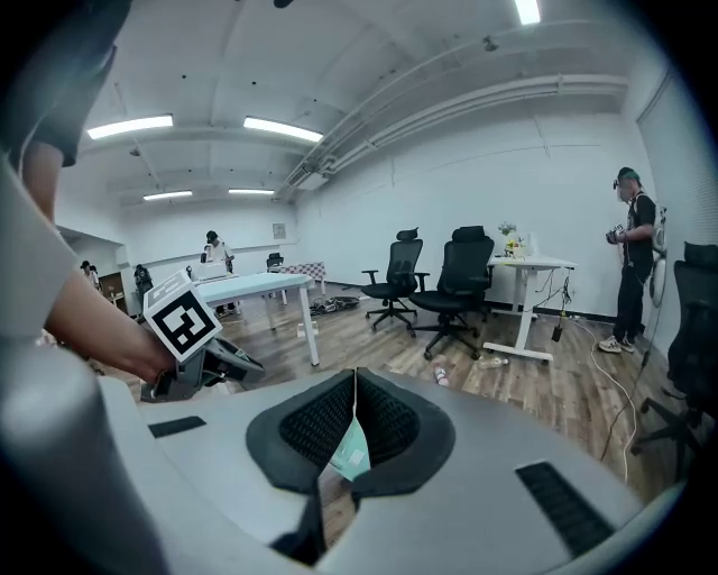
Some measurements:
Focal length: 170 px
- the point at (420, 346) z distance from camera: 141 centimetres.
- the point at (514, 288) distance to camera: 172 centimetres.
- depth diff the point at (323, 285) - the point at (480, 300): 243 centimetres.
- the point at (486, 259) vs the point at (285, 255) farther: The point at (285, 255).
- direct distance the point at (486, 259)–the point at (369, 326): 138 centimetres.
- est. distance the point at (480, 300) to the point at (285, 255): 553 centimetres.
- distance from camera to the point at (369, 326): 193 centimetres.
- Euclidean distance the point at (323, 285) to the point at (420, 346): 257 centimetres.
